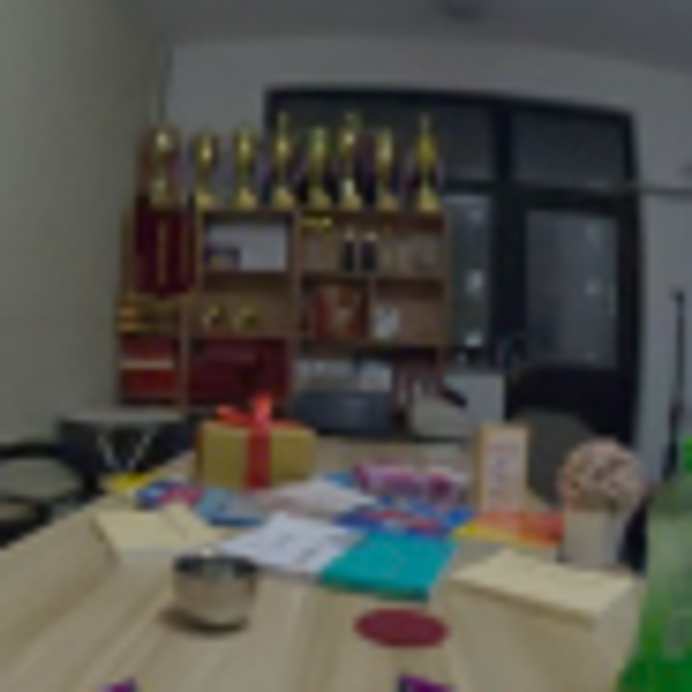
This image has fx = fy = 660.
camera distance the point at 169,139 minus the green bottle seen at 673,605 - 3.37 metres.
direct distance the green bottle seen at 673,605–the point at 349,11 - 3.87 metres.
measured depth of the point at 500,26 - 3.62 metres.
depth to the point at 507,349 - 3.84 metres.
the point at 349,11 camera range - 3.56 metres.
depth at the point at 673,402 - 3.75 metres.
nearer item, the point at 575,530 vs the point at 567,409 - The point at 575,530.
